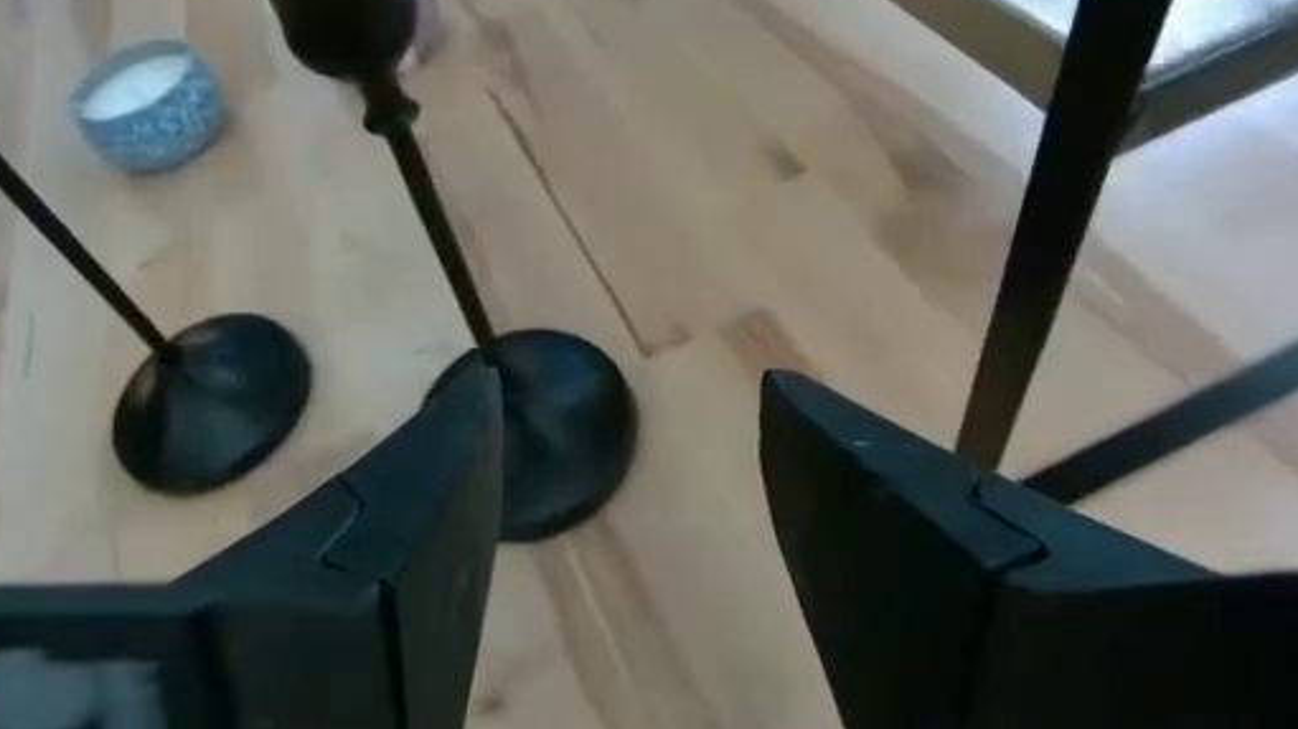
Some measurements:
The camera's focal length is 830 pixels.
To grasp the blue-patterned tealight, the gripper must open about 6 centimeters.
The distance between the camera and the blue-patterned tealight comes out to 36 centimeters.
